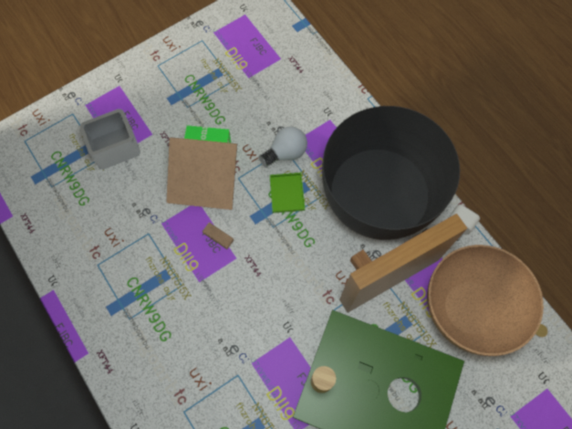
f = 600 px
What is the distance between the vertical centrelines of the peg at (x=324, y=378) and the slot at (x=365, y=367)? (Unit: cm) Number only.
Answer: 7.0
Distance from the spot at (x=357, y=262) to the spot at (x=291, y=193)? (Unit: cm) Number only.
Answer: 16.9
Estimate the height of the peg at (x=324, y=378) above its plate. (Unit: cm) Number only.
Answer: 5.8
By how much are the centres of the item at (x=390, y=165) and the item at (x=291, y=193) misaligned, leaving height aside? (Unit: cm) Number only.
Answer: 15.8
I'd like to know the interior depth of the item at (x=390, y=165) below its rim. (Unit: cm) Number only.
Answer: 11.1
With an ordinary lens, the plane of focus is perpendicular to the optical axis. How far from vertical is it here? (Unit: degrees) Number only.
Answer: 70
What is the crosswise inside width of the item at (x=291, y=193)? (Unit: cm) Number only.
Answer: 5.2
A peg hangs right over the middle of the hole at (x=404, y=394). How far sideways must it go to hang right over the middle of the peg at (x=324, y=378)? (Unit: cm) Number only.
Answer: 12.5
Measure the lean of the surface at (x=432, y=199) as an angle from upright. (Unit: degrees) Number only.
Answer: 22
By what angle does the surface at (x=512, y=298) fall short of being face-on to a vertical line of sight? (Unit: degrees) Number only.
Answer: 47
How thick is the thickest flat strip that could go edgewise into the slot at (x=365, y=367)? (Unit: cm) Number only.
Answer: 1.1
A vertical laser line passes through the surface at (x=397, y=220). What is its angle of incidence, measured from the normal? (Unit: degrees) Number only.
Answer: 0
